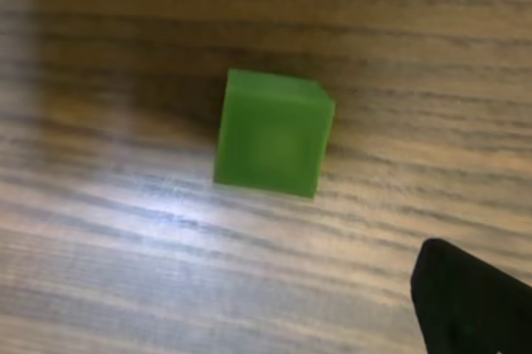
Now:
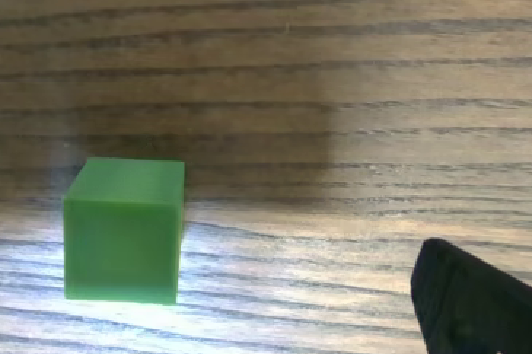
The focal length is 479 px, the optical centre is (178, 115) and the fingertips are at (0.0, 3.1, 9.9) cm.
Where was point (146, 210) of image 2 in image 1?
[303, 108]
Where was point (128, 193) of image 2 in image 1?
[281, 96]
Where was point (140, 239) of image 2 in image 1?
[295, 134]
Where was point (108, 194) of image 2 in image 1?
[264, 91]
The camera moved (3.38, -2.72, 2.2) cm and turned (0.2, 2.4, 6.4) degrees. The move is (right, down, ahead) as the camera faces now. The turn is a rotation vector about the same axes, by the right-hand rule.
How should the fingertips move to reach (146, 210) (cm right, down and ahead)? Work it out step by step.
In image 1: (303, 108)
Lens distortion: small
Corrected for the turn = (303, 108) rotated by (-0.2, -2.4, -6.4) degrees = (280, 97)
Shift in x = 280 − 146 = 134 px
Pixels from centre = 280 − 178 = 102 px
Depth = (focal length × move right − pixels from centre × move ahead) ÷ shift = (479 × 3.38 − 102 × 2.2) ÷ 134 = (1619.02 − 224.4) ÷ 134 = 1394.62 ÷ 134 = 10.4 cm
Right of the camera = (x − centre x) × depth ÷ focal length = (146 − 178) × 10.4 ÷ 479 = -0.7 cm
Down from the camera = (y − centre y) × depth ÷ focal length = (210 − 115) × 10.4 ÷ 479 = 2.1 cm
Offset = (right, down, depth) − fingertips = (-0.7, 2.1, 10.4) − (0.0, 3.1, 9.9) = (-0.7, -1.0, 0.5) cm
If I closed now, would that point be between the fingertips? maybe
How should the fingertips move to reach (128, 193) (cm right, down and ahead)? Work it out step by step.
In image 1: (281, 96)
Lens distortion: small
Corrected for the turn = (281, 96) rotated by (-0.2, -2.4, -6.4) degrees = (258, 88)
Shift in x = 258 − 128 = 130 px
Pixels from centre = 258 − 178 = 80 px
Depth = (focal length × move right − pixels from centre × move ahead) ÷ shift = (479 × 3.38 − 80 × 2.2) ÷ 130 = (1619.02 − 176) ÷ 130 = 1443.02 ÷ 130 = 11.1 cm
Right of the camera = (x − centre x) × depth ÷ focal length = (128 − 178) × 11.1 ÷ 479 = -1.2 cm
Down from the camera = (y − centre y) × depth ÷ focal length = (193 − 115) × 11.1 ÷ 479 = 1.8 cm
Offset = (right, down, depth) − fingertips = (-1.2, 1.8, 11.1) − (0.0, 3.1, 9.9) = (-1.2, -1.3, 1.2) cm
If I closed now, would that point be between the fingertips? no
